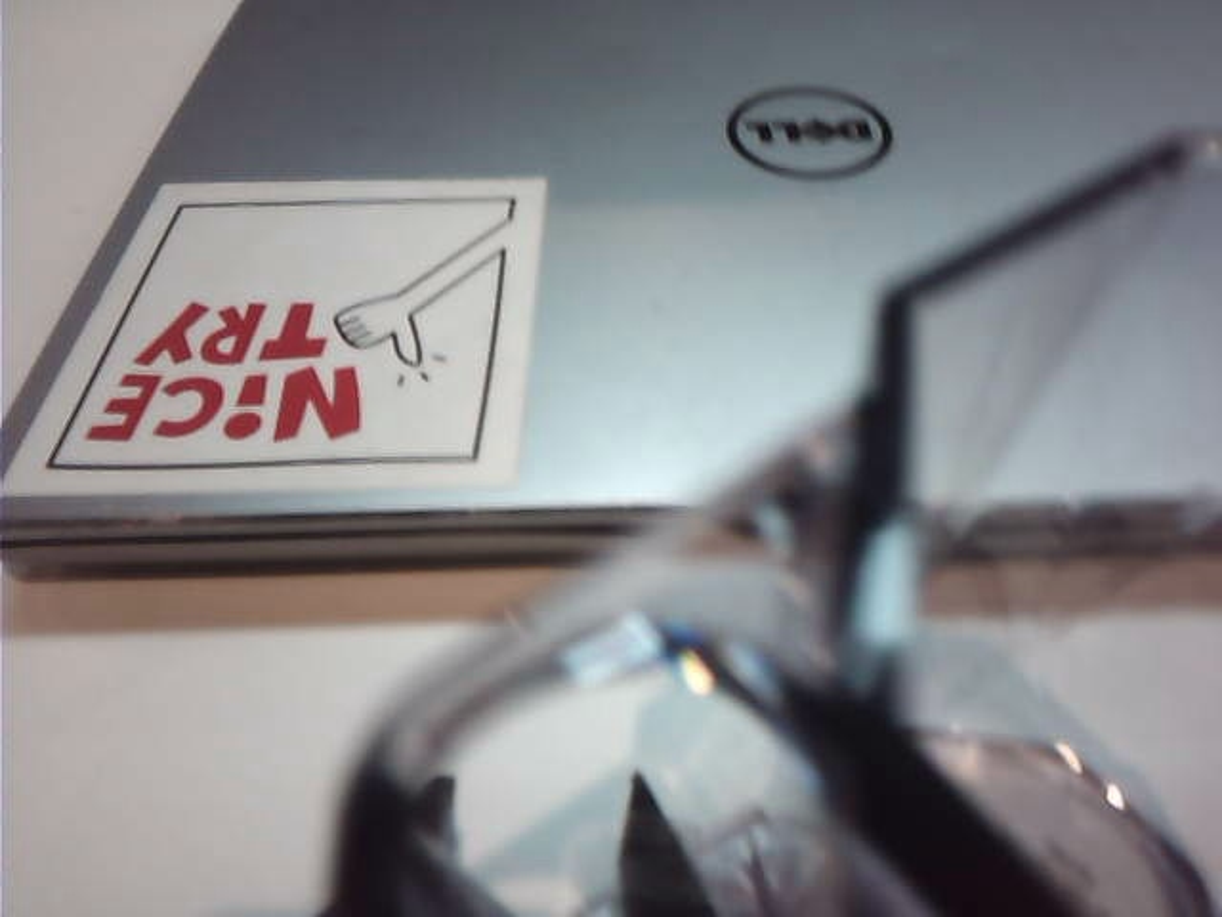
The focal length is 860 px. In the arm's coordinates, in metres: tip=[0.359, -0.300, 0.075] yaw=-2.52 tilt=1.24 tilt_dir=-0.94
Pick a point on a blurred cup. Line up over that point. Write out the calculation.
Blurred cup: pixel (993, 440)
Going straight down, the gripper lands at: (562, 905)
Error right in the picture ≈ 0.073 m
Error up in the picture ≈ 0.072 m
Picture right, in the arm's axes = (cos(yaw), sin(yaw)) = (cos(-2.52), sin(-2.52)) = (-0.813, -0.582)
Picture up, in the arm's axes = (-sin(yaw), cos(yaw)) = (0.582, -0.813)
Move = error right × picture right + error up × picture up = 0.073 × (-0.813, -0.582) + 0.072 × (0.582, -0.813) = (-0.017, -0.101) m
Target = tip + move = (0.359, -0.300) + (-0.017, -0.101) = (0.342, -0.401) m
Distance to move = √((-0.017)² + (-0.101)²) = 0.102 m
Lined up already (within 0.02 m)? 0.102 ≥ 0.02, so no
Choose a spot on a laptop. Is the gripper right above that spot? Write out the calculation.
Laptop: pixel (631, 251)
Going straight down, the gripper lands at: (562, 905)
Error right in the picture ≈ 0.009 m
Error up in the picture ≈ 0.124 m
Picture right, in the arm's axes = (cos(yaw), sin(yaw)) = (cos(-2.52), sin(-2.52)) = (-0.813, -0.582)
Picture up, in the arm's axes = (-sin(yaw), cos(yaw)) = (0.582, -0.813)
Move = error right × picture right + error up × picture up = 0.009 × (-0.813, -0.582) + 0.124 × (0.582, -0.813) = (0.065, -0.106) m
Target = tip + move = (0.359, -0.300) + (0.065, -0.106) = (0.424, -0.406) m
Distance to move = √(0.065² + (-0.106)²) = 0.124 m
Lined up (within 0.02 m)? 0.124 ≥ 0.02, so no
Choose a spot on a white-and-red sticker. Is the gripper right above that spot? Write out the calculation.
White-and-red sticker: pixel (308, 335)
Going straight down, the gripper lands at: (562, 905)
Error right in the picture ≈ -0.055 m
Error up in the picture ≈ 0.098 m
Picture right, in the arm's axes = (cos(yaw), sin(yaw)) = (cos(-2.52), sin(-2.52)) = (-0.813, -0.582)
Picture up, in the arm's axes = (-sin(yaw), cos(yaw)) = (0.582, -0.813)
Move = error right × picture right + error up × picture up = -0.055 × (-0.813, -0.582) + 0.098 × (0.582, -0.813) = (0.102, -0.048) m
Target = tip + move = (0.359, -0.300) + (0.102, -0.048) = (0.461, -0.348) m
Distance to move = √(0.102² + (-0.048)²) = 0.113 m
Lined up (within 0.02 m)? 0.113 ≥ 0.02, so no
